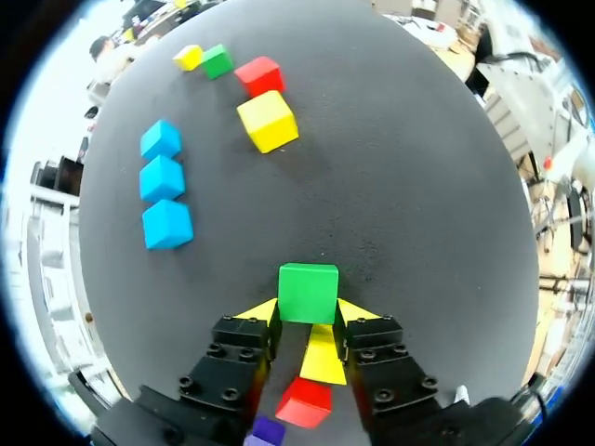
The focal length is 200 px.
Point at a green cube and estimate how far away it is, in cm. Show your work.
Location: (307, 291)
Edge pixels: (277, 292), (337, 295)
Apparent size = √((337 − 277)² + (295 − 292)²) = 60 px
Actual size ≈ 3.1 cm
Distance from the camera = focal length × actual size / apparent size = 200 × 3.1 / 60 = 10.3 cm
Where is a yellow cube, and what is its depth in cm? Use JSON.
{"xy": [323, 357], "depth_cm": 9.5}
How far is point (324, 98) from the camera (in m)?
0.14
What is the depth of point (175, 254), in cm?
14.4
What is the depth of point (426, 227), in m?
0.12
